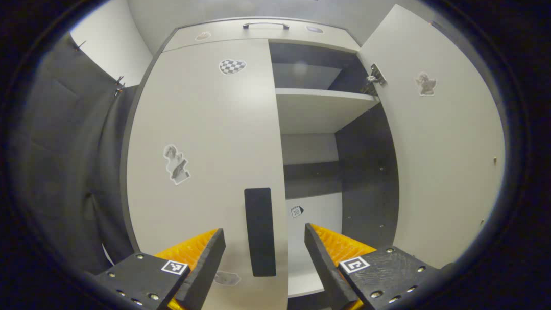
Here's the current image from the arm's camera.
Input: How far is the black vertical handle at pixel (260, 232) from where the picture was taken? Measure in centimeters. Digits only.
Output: 16.4
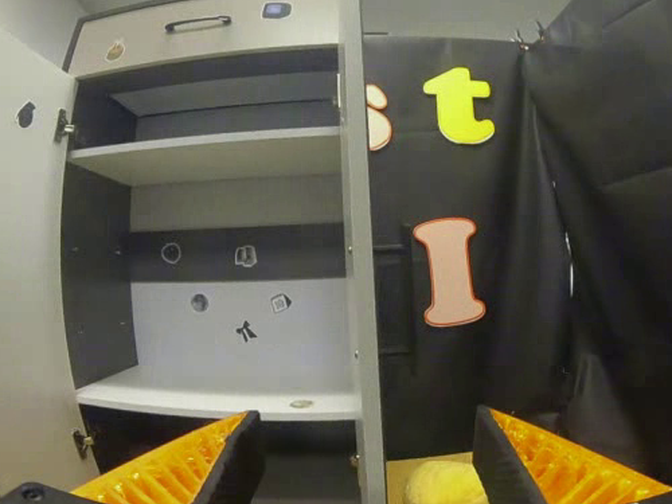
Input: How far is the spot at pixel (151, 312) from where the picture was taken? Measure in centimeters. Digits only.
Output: 56.6
